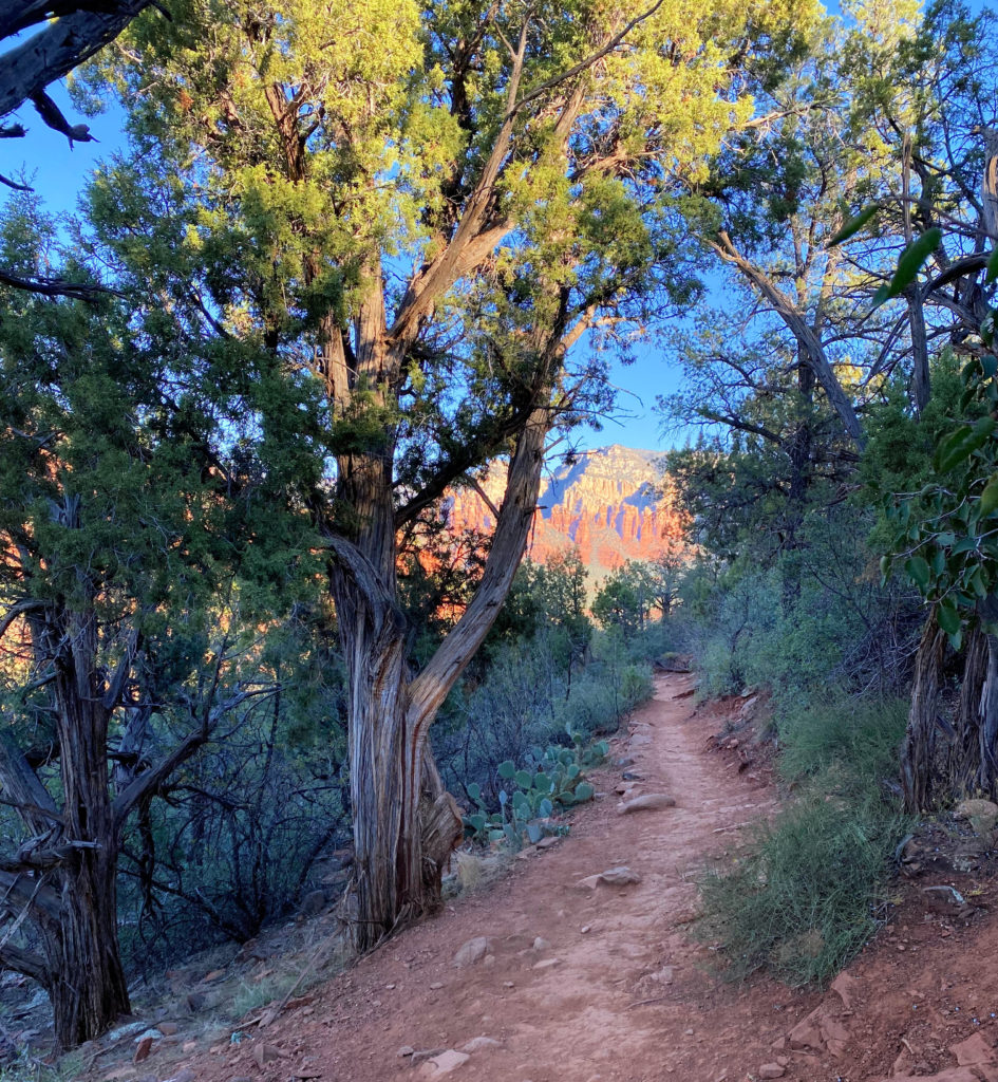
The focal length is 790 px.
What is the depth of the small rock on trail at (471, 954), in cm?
553.1
